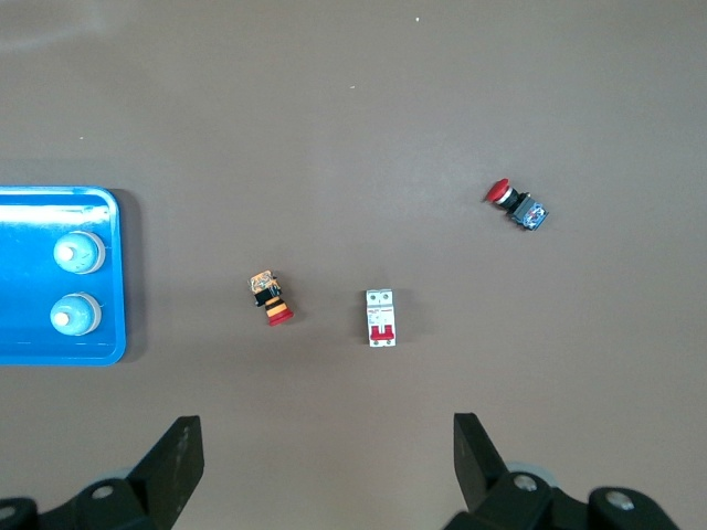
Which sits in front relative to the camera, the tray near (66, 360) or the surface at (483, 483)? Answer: The surface at (483, 483) is closer to the camera.
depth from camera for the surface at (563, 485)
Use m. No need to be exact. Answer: Its depth is about 0.65 m.
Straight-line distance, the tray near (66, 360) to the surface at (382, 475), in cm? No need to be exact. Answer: Close to 51 cm.
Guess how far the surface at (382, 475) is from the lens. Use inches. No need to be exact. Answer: Roughly 26 in.
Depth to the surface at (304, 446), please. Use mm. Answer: I'd say 660 mm.
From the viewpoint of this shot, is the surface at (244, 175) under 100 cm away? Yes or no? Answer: yes
